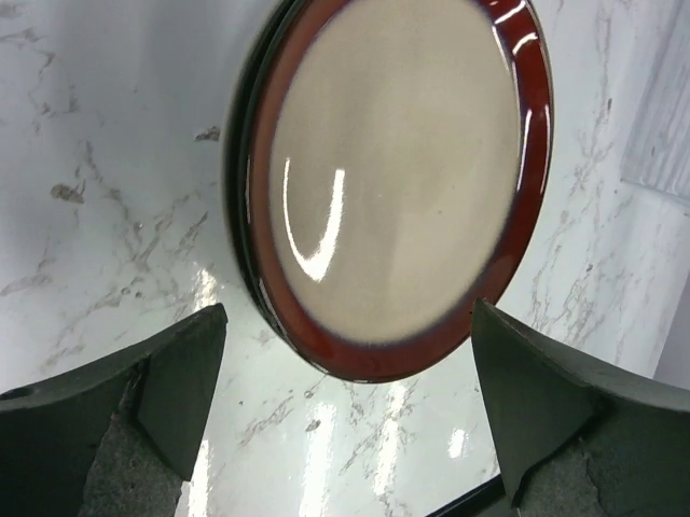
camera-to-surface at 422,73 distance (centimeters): 20.2
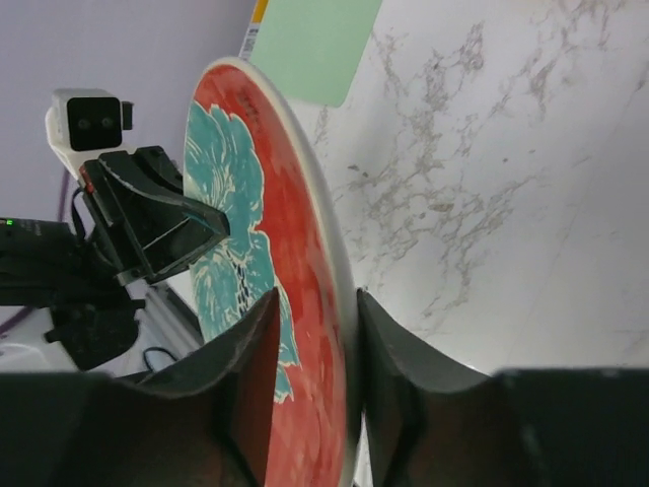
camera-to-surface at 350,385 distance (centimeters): 12.1
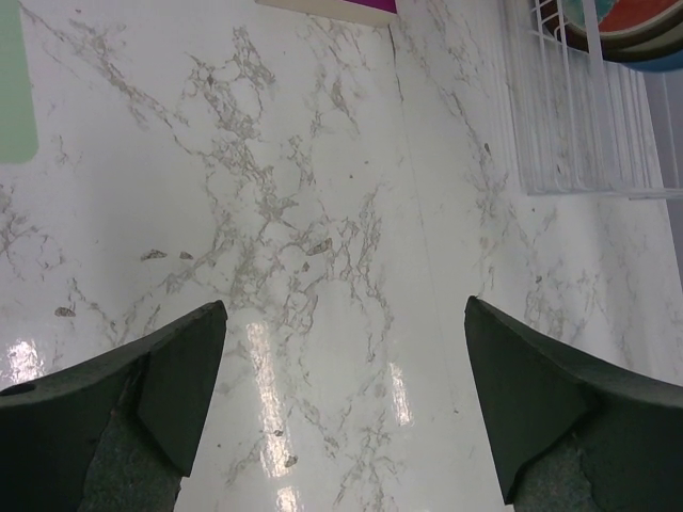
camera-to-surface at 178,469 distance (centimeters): 11.0
